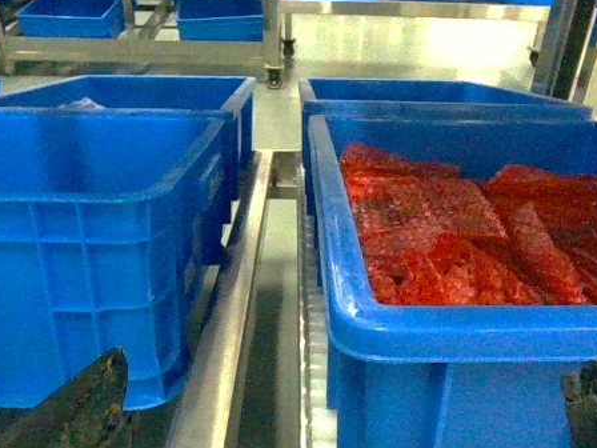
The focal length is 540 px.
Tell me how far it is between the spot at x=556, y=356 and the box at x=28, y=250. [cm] ~29.4 centimeters.
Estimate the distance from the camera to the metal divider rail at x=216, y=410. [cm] ~35.9 centimeters.
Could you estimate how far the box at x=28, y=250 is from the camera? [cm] ~32.7 centimeters.
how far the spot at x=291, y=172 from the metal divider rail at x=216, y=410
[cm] ~76.2 centimeters.
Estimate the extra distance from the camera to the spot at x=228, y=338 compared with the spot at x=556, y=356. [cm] ~25.7 centimeters.
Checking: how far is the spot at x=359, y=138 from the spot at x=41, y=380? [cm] ~44.6 centimeters.
